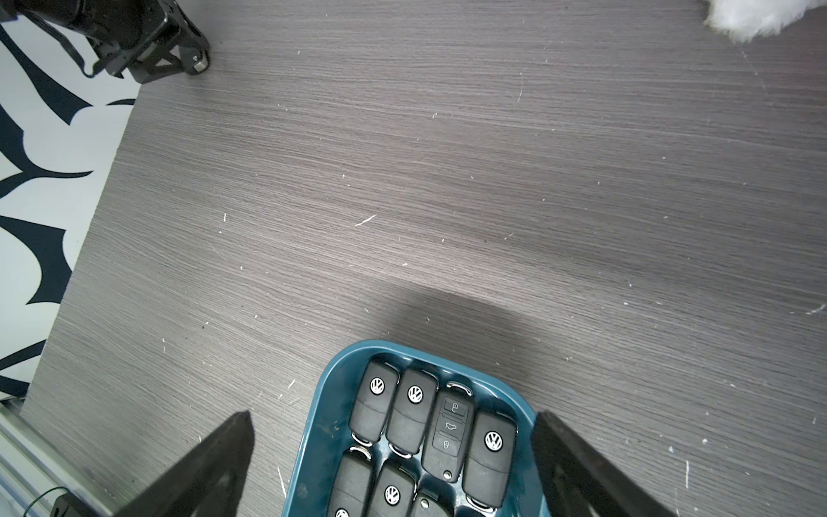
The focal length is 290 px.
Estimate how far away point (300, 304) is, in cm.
31.6
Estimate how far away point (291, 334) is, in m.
0.313
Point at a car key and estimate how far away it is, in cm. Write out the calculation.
Position in the image: (486, 465)
Opposite edges: (467, 455), (510, 464)
Apparent size = √((510 - 467)² + (464 - 455)²) = 44 px
Physical size ≈ 3.1 cm
Distance from the camera = focal length × physical size / apparent size = 290 × 3.1 / 44 = 20.4 cm
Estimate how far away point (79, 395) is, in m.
0.391
